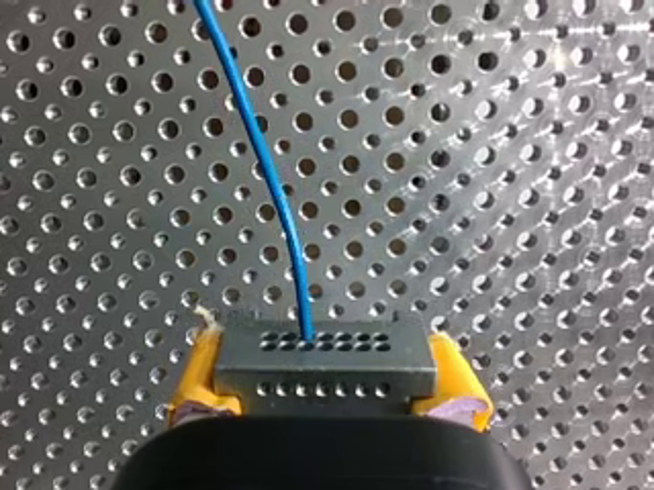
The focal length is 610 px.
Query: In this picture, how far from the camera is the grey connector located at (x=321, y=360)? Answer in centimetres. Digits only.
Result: 12.5
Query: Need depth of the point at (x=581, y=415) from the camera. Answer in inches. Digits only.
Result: 12.3
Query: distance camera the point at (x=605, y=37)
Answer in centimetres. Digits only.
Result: 26.6
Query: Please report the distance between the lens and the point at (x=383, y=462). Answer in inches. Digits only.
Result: 3.3
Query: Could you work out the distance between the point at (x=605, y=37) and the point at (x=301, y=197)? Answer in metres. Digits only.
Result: 0.146
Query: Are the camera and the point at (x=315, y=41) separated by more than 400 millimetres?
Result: Nope
